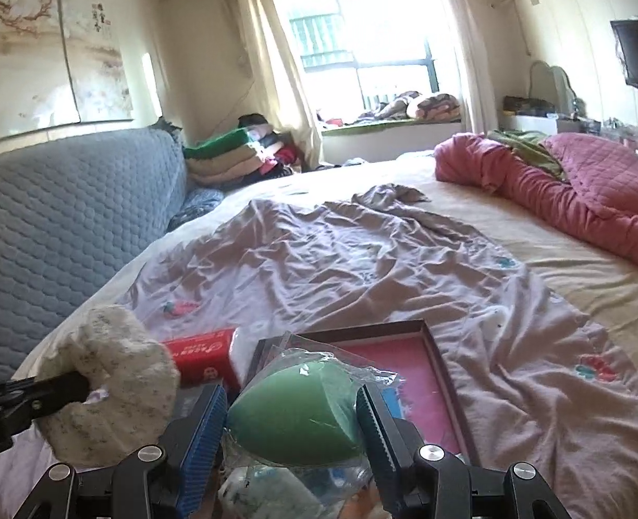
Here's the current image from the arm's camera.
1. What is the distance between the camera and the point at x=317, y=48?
315.1 centimetres
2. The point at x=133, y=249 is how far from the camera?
113.9 centimetres
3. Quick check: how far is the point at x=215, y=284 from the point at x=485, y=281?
55.9 centimetres
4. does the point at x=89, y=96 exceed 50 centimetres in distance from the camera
yep
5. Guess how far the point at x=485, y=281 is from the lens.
49.5 centimetres
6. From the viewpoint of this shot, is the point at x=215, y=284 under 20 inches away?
nope
